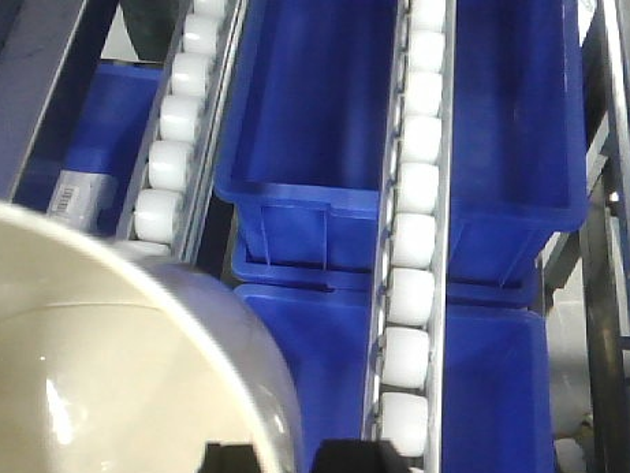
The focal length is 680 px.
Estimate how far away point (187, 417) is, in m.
0.164
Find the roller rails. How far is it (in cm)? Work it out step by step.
Pixel: (407, 233)
Edge pixels: (377, 246), (445, 248)
Span in pixels = √((445 − 377)² + (248 − 246)²) = 68 px
Real span ≈ 3.9 cm
Distance from the camera = focal length × real span ÷ span in pixels = 680 × 3.9 ÷ 68 = 39.0 cm
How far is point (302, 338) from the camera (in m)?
0.820
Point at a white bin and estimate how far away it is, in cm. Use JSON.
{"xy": [38, 438], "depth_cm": 16.9}
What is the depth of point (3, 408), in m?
0.167
